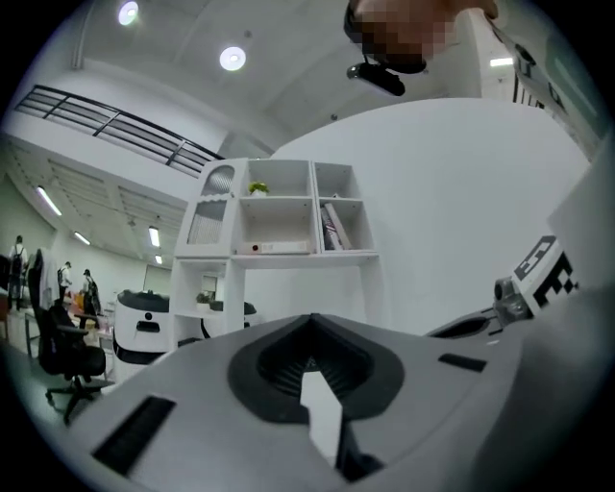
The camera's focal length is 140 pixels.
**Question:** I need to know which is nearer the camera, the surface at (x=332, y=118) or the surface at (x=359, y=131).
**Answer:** In this photo, of the surface at (x=332, y=118) and the surface at (x=359, y=131), the one closer to the camera is the surface at (x=359, y=131).

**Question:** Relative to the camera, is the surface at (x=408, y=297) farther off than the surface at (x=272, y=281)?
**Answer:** no

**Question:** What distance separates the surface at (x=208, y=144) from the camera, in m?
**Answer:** The surface at (x=208, y=144) is at a depth of 2.35 meters.

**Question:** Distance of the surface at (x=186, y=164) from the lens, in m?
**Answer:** Seen from the camera, the surface at (x=186, y=164) lies at a depth of 1.89 meters.

